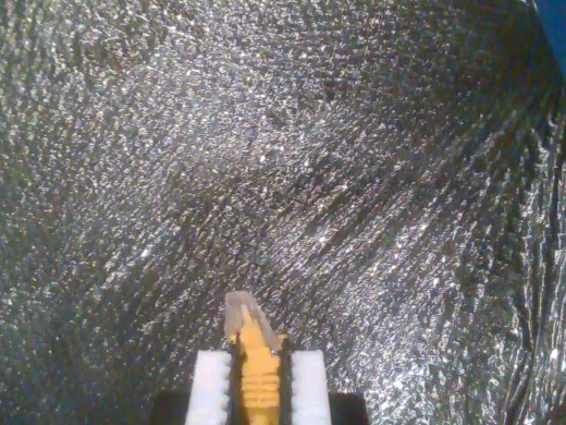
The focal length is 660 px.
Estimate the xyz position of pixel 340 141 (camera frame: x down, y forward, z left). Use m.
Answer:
(-0.043, 0.406, -0.035)

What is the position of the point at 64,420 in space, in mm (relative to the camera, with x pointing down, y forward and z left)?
(123, 389, 129)

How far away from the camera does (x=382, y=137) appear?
40.6 cm

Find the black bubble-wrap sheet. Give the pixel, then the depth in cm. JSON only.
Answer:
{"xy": [237, 161], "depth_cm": 40.3}

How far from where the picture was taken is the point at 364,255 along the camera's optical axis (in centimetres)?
40.0

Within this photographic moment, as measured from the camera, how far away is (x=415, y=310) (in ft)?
1.303

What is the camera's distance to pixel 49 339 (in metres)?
0.393

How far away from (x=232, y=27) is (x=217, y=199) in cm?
10.5

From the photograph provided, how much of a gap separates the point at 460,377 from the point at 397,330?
0.046 metres

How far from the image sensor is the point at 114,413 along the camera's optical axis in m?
0.390

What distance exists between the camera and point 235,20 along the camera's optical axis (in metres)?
0.407

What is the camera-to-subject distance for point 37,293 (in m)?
0.395

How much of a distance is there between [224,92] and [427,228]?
14.8 centimetres

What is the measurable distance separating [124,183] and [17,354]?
120 millimetres

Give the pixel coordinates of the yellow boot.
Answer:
[256,377]

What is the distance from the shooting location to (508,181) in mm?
406
